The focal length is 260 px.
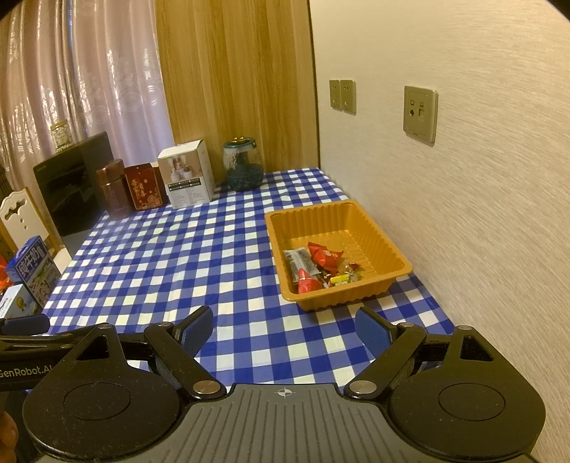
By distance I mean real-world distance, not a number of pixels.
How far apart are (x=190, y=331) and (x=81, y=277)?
2.231ft

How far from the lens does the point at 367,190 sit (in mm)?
629

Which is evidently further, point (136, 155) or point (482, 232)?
point (136, 155)

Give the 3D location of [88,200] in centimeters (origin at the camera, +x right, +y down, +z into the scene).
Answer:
(-85.2, -20.1, 91.8)

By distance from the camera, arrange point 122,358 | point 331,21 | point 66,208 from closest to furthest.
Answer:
point 122,358
point 331,21
point 66,208

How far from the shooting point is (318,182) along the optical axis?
0.86 m

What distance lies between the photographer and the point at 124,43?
3.543ft

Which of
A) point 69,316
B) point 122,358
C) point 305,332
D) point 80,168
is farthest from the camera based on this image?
point 80,168

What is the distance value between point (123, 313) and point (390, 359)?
0.54 meters

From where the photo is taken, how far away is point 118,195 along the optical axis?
763 millimetres

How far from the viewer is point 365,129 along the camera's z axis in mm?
559

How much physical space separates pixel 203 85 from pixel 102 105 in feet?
3.90

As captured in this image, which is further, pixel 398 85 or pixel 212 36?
pixel 212 36

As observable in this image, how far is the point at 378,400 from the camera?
5.6cm

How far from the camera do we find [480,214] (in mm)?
284

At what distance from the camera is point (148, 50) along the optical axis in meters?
1.16

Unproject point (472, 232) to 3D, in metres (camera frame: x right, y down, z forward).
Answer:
(0.264, -0.020, 0.305)

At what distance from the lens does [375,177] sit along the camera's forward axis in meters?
0.58

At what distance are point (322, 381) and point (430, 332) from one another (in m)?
0.19

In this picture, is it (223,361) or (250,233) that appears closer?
(223,361)

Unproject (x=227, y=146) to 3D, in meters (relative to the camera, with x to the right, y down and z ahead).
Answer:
(-0.177, -0.313, 0.774)

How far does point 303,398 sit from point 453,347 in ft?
0.17

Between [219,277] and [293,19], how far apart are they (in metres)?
0.84
